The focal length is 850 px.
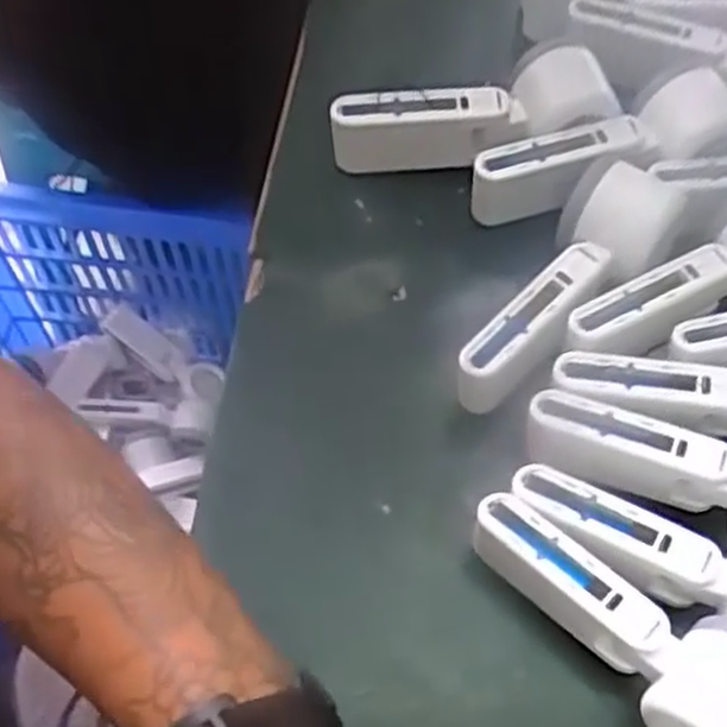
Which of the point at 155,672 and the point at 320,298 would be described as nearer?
the point at 155,672

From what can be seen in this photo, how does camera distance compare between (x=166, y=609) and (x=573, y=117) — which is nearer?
(x=166, y=609)

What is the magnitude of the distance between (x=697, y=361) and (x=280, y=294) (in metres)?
0.227

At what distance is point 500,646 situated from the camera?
0.387m

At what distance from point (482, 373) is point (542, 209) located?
13.6 cm

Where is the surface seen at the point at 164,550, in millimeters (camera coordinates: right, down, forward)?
(-74, 71, 317)

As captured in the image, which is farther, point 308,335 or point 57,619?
point 308,335

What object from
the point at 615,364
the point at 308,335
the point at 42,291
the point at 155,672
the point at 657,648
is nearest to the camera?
the point at 155,672

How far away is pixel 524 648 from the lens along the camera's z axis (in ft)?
1.265

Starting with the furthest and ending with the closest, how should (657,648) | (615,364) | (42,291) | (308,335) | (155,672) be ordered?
(42,291)
(308,335)
(615,364)
(657,648)
(155,672)

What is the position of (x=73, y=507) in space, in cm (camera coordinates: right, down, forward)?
(-10.5, 5.4, 31.6)

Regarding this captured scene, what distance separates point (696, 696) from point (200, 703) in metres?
0.206

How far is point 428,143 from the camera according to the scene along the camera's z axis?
51.7cm

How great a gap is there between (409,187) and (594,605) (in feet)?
0.928

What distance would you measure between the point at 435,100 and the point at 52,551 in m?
0.328

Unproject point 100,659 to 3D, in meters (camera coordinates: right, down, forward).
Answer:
(-0.092, 0.104, 0.292)

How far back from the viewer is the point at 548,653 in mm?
381

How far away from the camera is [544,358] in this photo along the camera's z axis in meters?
0.438

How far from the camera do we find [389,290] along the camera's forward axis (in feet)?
1.630

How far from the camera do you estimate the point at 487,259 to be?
1.674 feet

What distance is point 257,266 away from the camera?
1.651 ft

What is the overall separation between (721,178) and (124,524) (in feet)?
1.222

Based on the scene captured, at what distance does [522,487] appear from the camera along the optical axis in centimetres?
39.1
